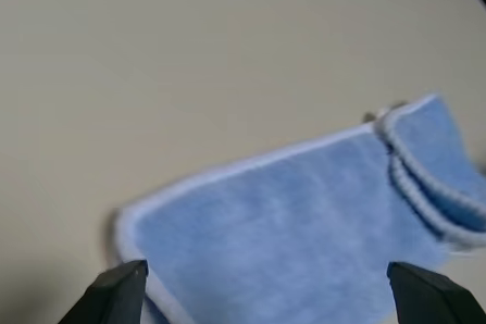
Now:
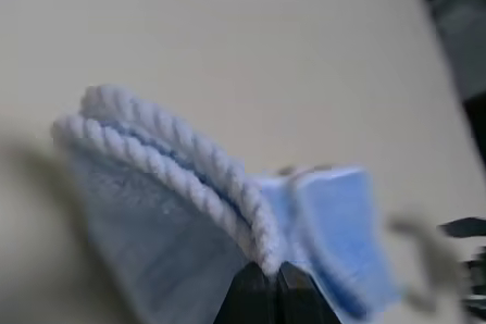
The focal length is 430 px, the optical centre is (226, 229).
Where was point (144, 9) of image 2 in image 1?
[101, 32]
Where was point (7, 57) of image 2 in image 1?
out of view
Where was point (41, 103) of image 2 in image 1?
[7, 211]
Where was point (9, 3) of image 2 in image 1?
out of view
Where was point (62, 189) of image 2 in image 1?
hidden
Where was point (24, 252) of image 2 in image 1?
out of view
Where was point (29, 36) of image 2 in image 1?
out of view
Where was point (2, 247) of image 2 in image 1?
out of view
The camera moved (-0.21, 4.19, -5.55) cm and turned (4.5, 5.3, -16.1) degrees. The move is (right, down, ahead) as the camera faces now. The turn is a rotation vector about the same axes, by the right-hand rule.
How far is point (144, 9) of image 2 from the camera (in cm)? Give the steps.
Match in image 1: (101, 32)
Lens distortion: small
Without the rotation = (101, 32) rotated by (-4.5, -5.3, 16.1) degrees = (118, 35)
Parallax in x = 118 - 144 = -26 px
Pixels from centre = 118 - 226 = -108 px
Depth = (focal length * move right - pixels from centre * move ahead) / parallax = (430 * (-0.21) - (-108) * (-5.55)) / (-26) = (-90.3 - 599.4) / (-26) = -689.7 / (-26) = 26.5 cm
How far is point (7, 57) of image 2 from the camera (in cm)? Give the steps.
Match in image 1: out of view, so can't triangulate
Depth ~ 19.9 cm
